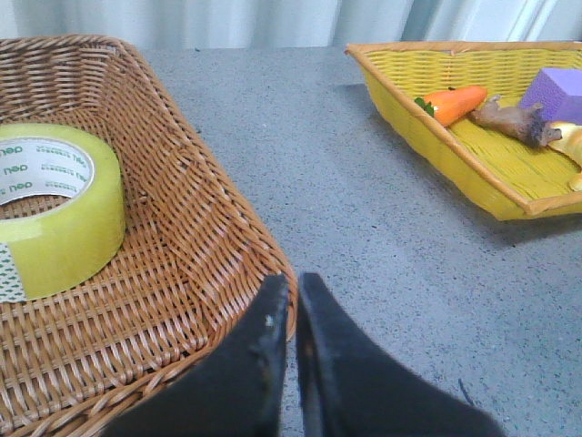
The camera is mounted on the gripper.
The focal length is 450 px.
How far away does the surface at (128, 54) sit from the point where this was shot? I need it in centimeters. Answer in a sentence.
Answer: From the lens, the surface at (128, 54) is about 37.5 cm away.
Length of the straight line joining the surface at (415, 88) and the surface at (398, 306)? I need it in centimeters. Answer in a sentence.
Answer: Going straight from the surface at (415, 88) to the surface at (398, 306) covers 31.2 cm.
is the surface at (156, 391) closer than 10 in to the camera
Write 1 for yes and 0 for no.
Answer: 1
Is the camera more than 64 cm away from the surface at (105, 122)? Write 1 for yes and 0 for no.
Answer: 0
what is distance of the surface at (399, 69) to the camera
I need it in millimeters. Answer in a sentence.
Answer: The camera is separated from the surface at (399, 69) by 521 mm.
